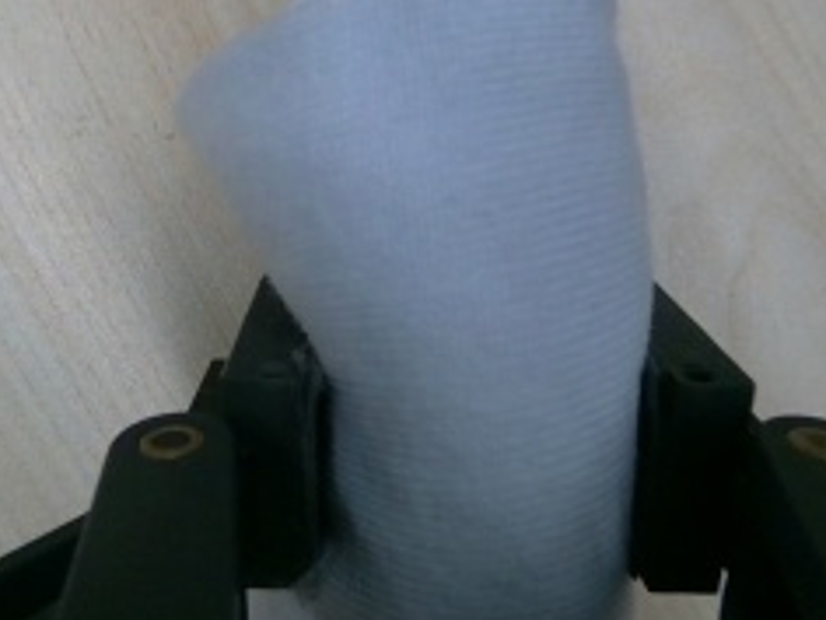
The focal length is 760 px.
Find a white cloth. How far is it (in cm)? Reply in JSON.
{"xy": [407, 120], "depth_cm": 7.3}
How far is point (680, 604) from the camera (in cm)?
13.0
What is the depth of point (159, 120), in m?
0.11
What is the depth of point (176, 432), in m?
0.07
